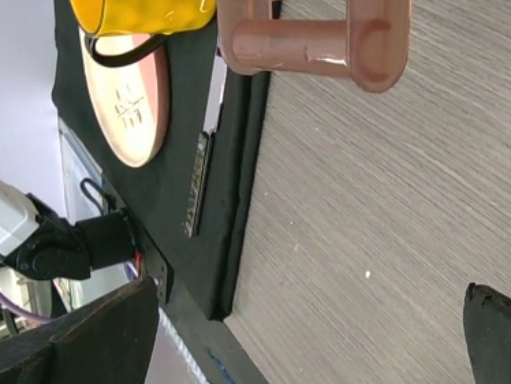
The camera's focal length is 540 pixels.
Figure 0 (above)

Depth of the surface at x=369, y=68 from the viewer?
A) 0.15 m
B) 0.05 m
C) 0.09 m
C
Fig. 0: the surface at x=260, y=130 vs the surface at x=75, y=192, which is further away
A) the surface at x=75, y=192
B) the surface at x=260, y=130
A
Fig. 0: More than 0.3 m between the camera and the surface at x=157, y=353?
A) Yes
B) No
A
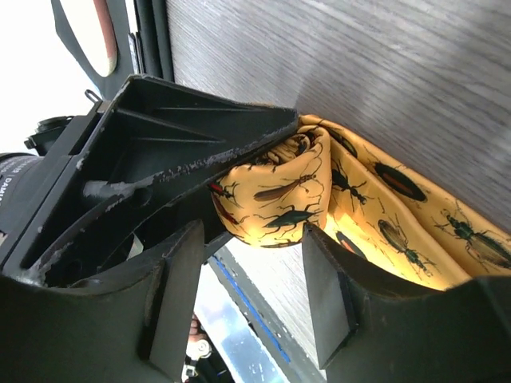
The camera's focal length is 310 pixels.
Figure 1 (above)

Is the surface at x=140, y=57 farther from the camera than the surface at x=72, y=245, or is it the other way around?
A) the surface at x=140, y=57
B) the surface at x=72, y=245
A
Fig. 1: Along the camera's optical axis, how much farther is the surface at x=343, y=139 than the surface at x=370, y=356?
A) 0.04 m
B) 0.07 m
B
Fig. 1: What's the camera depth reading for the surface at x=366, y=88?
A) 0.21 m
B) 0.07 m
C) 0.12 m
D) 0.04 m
C
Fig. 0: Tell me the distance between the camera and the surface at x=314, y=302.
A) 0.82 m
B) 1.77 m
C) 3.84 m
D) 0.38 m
D
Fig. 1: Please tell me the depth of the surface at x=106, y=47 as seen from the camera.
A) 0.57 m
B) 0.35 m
B
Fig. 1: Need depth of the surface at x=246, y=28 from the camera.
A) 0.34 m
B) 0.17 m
B
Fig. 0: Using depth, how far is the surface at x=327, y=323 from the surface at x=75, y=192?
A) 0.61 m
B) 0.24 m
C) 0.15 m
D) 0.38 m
A
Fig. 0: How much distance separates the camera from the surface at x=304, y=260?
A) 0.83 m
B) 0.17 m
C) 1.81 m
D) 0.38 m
D
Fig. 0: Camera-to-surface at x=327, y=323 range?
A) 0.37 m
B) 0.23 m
A
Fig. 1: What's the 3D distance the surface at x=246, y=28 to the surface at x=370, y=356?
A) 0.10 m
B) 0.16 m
B
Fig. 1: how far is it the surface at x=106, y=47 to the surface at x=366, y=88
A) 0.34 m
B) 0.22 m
A
